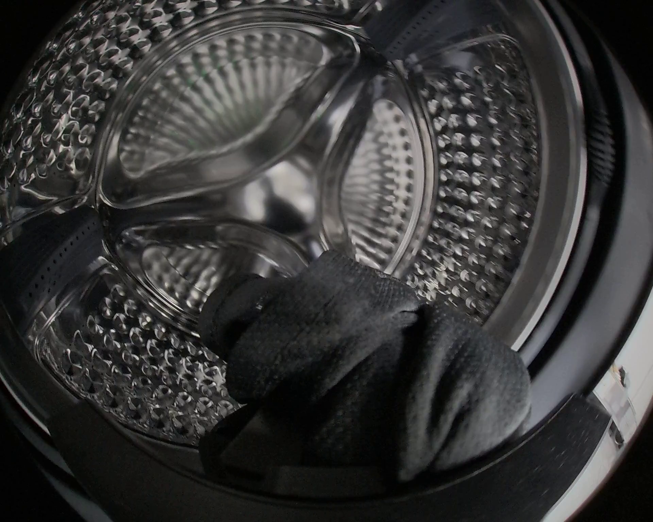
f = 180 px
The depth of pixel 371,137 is twenty-one centimetres.
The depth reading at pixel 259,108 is fourteen centimetres.
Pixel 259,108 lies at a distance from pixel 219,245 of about seventeen centimetres.
